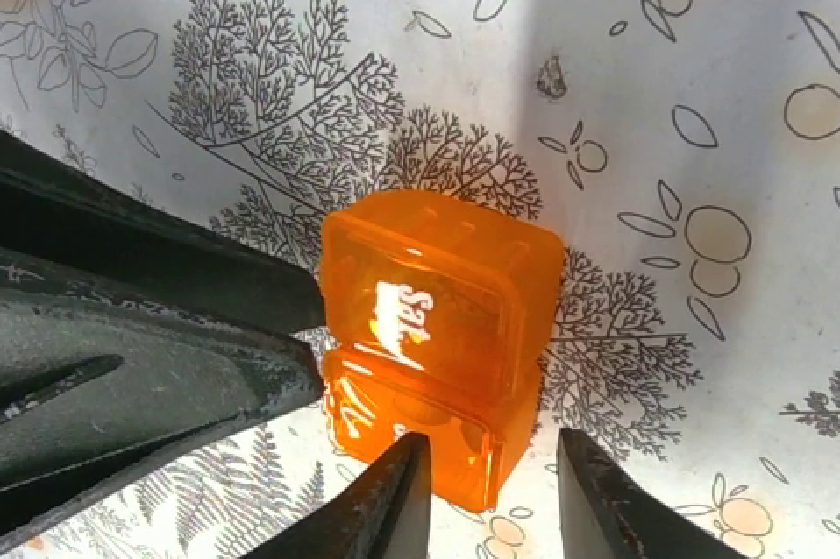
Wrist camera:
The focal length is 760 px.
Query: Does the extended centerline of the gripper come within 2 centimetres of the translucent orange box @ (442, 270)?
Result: Nope
